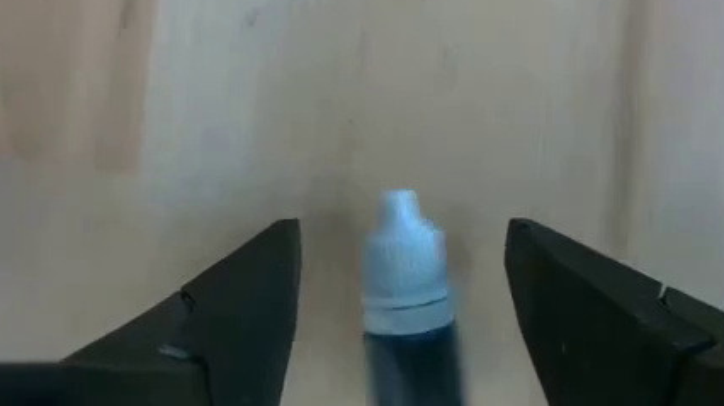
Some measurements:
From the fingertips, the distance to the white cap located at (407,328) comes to 1.6 centimetres.
